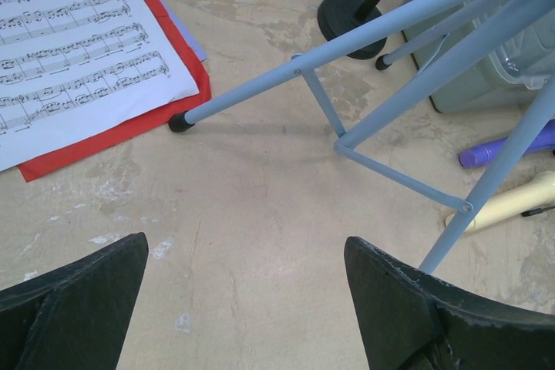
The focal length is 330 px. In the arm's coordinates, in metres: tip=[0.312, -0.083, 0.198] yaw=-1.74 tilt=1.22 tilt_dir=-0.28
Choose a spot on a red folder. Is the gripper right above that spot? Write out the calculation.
Red folder: pixel (49, 162)
Spot straight below the gripper: (194, 278)
Gap right in the image ≈ -0.139 m
Gap up in the image ≈ 0.096 m
Image right, in the arm's axes = (cos(yaw), sin(yaw)) = (cos(-1.74), sin(-1.74)) = (-0.168, -0.986)
Image up, in the arm's axes = (-sin(yaw), cos(yaw)) = (0.986, -0.168)
Move = gap right * image right + gap up * image up = -0.139 * (-0.168, -0.986) + 0.096 * (0.986, -0.168) = (0.118, 0.121) m
New position = tip + move = (0.312, -0.083) + (0.118, 0.121) = (0.430, 0.038) m
Distance to move = sqrt(0.118^2 + 0.121^2) = 0.169 m
Lined up (within 0.02 m)? 0.169 >= 0.02, so no
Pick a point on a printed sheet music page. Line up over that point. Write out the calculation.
Printed sheet music page: pixel (52, 68)
Spot straight below the gripper: (194, 278)
Gap right in the image ≈ -0.157 m
Gap up in the image ≈ 0.193 m
Image right, in the arm's axes = (cos(yaw), sin(yaw)) = (cos(-1.74), sin(-1.74)) = (-0.168, -0.986)
Image up, in the arm's axes = (-sin(yaw), cos(yaw)) = (0.986, -0.168)
Move = gap right * image right + gap up * image up = -0.157 * (-0.168, -0.986) + 0.193 * (0.986, -0.168) = (0.217, 0.122) m
New position = tip + move = (0.312, -0.083) + (0.217, 0.122) = (0.529, 0.039) m
Distance to move = sqrt(0.217^2 + 0.122^2) = 0.249 m
Already lined up (within 0.02 m)? 0.249 >= 0.02, so no
